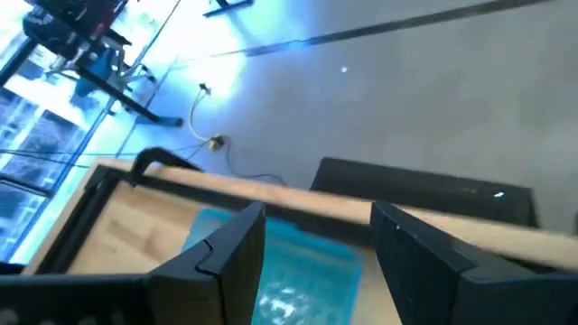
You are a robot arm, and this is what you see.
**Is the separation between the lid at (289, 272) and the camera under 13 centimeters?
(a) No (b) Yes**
a

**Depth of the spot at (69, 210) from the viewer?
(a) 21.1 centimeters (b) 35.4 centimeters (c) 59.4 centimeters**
c

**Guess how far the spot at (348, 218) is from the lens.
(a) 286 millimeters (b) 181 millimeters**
a

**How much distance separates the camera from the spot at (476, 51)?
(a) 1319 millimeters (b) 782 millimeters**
a

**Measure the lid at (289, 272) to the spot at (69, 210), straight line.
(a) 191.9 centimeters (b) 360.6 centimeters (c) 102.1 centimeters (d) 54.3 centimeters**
d

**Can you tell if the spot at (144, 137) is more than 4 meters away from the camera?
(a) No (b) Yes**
a

